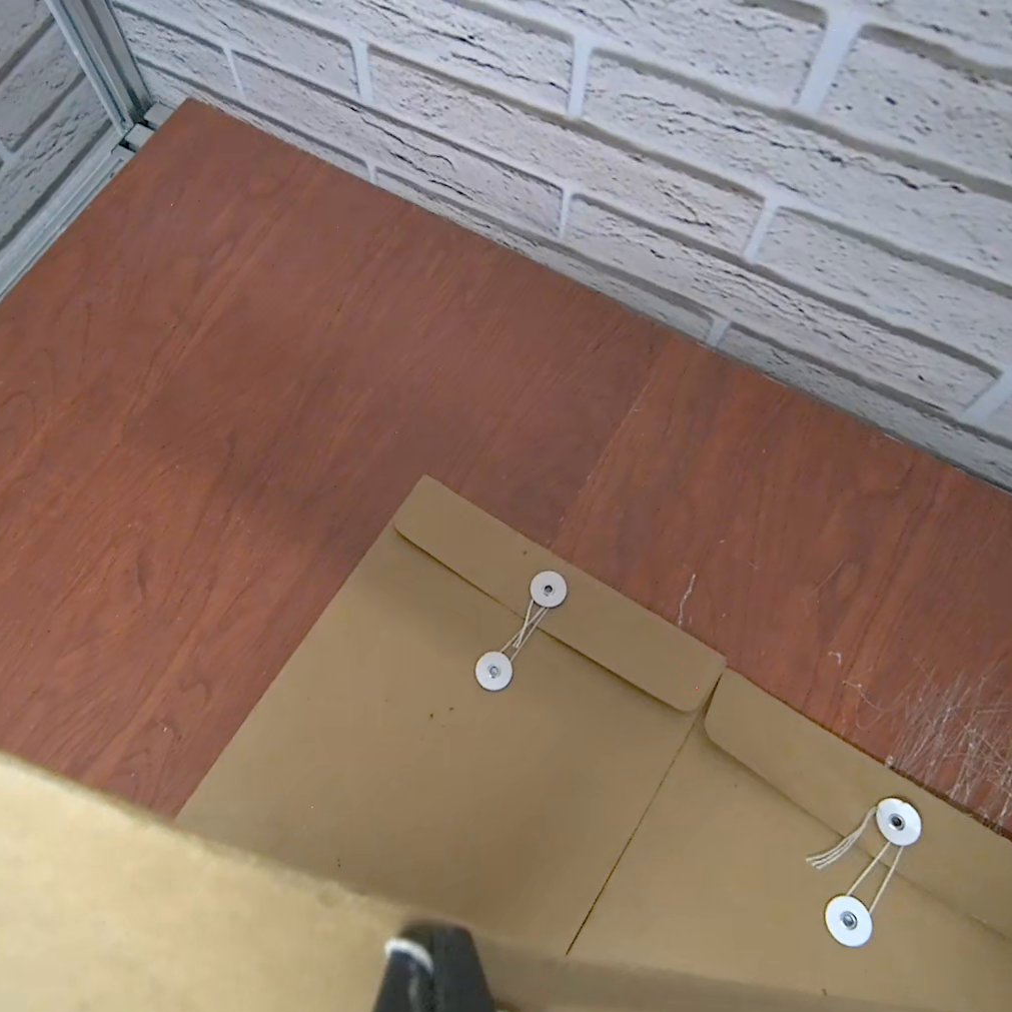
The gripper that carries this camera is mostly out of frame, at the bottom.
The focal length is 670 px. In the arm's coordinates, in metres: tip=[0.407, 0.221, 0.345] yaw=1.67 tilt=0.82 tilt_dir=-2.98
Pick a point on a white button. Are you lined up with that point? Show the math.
White button: pixel (491, 669)
Going straight down, the gripper lands at: (481, 882)
Offset right in the picture ≈ 0.008 m
Offset up in the picture ≈ 0.121 m
Picture right, in the arm's axes = (cos(yaw), sin(yaw)) = (cos(1.67), sin(1.67)) = (-0.099, 0.995)
Picture up, in the arm's axes = (-sin(yaw), cos(yaw)) = (-0.995, -0.099)
Move = offset right * picture right + offset up * picture up = 0.008 * (-0.099, 0.995) + 0.121 * (-0.995, -0.099) = (-0.121, -0.004) m
Goal = tip + move = (0.407, 0.221) + (-0.121, -0.004) = (0.286, 0.217) m
Distance to move = sqrt((-0.121)^2 + (-0.004)^2) = 0.121 m
Lined up (within 0.02 m)? 0.121 >= 0.02, so no
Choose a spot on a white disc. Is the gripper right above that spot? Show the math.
White disc: pixel (899, 823)
Going straight down, the gripper lands at: (481, 882)
Offset right in the picture ≈ 0.243 m
Offset up in the picture ≈ 0.032 m
Picture right, in the arm's axes = (cos(yaw), sin(yaw)) = (cos(1.67), sin(1.67)) = (-0.099, 0.995)
Picture up, in the arm's axes = (-sin(yaw), cos(yaw)) = (-0.995, -0.099)
Move = offset right * picture right + offset up * picture up = 0.243 * (-0.099, 0.995) + 0.032 * (-0.995, -0.099) = (-0.056, 0.239) m
Goal = tip + move = (0.407, 0.221) + (-0.056, 0.239) = (0.351, 0.460) m
Distance to move = sqrt((-0.056)^2 + 0.239^2) = 0.245 m
Lined up (within 0.02 m)? 0.245 >= 0.02, so no
